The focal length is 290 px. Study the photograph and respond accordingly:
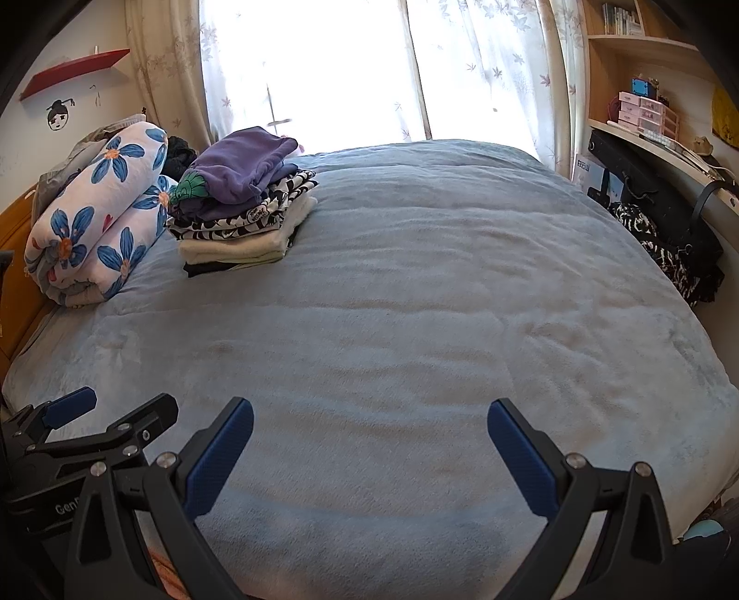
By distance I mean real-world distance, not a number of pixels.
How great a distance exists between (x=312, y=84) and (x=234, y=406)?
1.52 metres

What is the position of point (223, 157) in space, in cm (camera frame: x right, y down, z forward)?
(-31.6, -35.2, 48.1)

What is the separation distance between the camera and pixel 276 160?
52.4 centimetres

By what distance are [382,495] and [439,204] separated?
2.058ft

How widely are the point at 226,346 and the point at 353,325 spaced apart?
19.7 cm

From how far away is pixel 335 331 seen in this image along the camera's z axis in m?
0.38

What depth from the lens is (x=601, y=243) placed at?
48.4 centimetres

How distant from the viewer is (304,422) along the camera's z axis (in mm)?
291

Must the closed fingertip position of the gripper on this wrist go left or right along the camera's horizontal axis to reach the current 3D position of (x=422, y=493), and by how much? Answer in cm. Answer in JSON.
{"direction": "right", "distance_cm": 4.8}

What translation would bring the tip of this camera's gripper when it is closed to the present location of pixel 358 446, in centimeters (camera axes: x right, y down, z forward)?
(-1.3, 9.1, 13.8)

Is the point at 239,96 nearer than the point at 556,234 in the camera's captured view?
No

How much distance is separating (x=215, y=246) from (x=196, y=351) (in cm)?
25.2

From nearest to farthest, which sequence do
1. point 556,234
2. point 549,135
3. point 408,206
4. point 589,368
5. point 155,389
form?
point 589,368 < point 155,389 < point 556,234 < point 408,206 < point 549,135

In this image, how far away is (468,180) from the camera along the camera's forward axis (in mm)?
732

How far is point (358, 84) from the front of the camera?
0.99 m

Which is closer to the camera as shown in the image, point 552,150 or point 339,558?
point 339,558

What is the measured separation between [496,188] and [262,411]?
787mm

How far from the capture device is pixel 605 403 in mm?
251

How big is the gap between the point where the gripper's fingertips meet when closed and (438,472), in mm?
168

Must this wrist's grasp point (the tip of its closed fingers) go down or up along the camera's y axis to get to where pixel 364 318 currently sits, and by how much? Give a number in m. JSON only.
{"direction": "up", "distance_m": 0.039}

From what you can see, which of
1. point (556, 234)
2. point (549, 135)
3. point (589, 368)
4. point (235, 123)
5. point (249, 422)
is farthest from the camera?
point (235, 123)

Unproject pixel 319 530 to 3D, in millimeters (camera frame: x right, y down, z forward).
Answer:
(-46, 193, 205)

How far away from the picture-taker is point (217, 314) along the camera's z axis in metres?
0.45

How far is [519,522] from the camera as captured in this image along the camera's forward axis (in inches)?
7.38

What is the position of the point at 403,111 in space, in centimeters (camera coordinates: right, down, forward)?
(15.6, -96.9, 105.2)

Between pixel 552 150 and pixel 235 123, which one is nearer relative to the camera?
pixel 552 150

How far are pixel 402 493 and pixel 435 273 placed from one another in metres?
0.34
